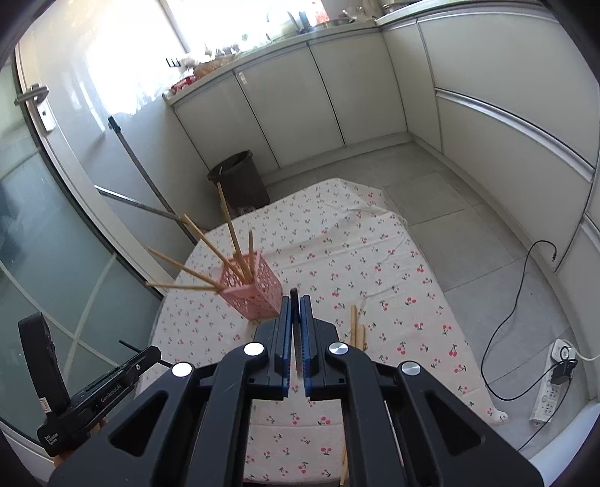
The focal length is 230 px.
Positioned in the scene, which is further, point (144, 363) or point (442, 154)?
point (442, 154)

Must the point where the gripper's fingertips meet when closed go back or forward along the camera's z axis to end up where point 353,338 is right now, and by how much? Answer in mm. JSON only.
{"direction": "forward", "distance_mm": 184}

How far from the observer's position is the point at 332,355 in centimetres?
7.2

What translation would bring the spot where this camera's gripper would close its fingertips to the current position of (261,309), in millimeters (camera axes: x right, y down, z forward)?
(-60, 69, 254)

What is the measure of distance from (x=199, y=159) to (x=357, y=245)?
113.4 cm

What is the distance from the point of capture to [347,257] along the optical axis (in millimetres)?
431

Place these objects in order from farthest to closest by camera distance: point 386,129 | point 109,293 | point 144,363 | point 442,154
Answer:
point 386,129 > point 442,154 > point 109,293 > point 144,363

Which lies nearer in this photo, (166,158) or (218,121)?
(166,158)

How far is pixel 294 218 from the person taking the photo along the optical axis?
570mm

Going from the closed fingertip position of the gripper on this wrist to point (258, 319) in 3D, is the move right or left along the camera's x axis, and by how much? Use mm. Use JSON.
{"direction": "left", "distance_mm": 69}

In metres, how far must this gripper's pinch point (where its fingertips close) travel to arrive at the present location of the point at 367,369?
0.069

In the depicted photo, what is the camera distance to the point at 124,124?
64.4cm

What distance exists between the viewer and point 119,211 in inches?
23.67

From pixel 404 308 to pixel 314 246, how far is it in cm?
22.8

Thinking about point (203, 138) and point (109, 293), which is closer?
point (109, 293)

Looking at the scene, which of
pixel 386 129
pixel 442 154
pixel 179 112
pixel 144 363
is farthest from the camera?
pixel 386 129

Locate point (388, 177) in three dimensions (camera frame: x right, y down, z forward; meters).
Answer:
(0.447, -0.339, 1.018)

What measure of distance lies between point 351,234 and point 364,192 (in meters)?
0.191

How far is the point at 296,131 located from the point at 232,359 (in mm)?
1275

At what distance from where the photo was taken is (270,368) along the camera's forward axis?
69 millimetres

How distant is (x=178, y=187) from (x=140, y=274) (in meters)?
0.579

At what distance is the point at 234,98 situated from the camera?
39.23 inches

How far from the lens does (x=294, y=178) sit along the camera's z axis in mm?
1338

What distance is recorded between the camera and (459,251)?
60.6cm

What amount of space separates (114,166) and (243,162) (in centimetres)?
59.5

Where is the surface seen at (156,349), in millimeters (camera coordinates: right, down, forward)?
(-156, 113, 205)

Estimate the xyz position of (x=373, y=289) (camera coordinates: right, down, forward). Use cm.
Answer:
(12.7, 6.8, 36.1)
